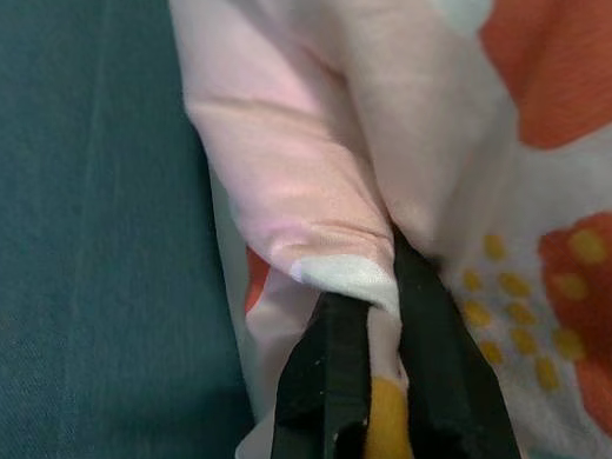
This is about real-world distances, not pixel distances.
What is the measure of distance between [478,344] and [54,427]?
0.526 feet

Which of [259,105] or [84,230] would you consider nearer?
[259,105]

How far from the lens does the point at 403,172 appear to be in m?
0.086

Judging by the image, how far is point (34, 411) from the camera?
172 mm

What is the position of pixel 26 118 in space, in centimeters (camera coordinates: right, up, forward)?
(-12.5, 5.0, 21.8)

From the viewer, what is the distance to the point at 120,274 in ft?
0.727

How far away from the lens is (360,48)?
81mm

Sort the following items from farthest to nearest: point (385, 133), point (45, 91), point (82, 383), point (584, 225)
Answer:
point (45, 91) > point (82, 383) > point (385, 133) > point (584, 225)

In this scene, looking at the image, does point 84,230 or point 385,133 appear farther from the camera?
point 84,230

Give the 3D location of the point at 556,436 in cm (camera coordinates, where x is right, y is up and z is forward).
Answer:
(3.9, -3.2, 7.5)

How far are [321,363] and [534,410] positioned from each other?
1.44 inches

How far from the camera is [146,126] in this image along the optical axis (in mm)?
268

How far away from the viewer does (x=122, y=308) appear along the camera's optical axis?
215 millimetres

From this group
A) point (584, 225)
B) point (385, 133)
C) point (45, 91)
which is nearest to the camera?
point (584, 225)

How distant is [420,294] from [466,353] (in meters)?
0.012

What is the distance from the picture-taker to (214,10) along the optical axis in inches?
4.20

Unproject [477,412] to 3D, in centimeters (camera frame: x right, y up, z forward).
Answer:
(2.3, -2.4, 6.3)

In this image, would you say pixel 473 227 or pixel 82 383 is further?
pixel 82 383

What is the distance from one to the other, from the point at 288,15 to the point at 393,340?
65 millimetres

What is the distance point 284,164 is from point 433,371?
0.051 metres

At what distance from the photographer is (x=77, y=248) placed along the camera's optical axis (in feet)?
0.702

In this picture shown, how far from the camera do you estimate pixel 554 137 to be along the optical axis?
60 millimetres

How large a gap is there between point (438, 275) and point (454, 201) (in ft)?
0.047
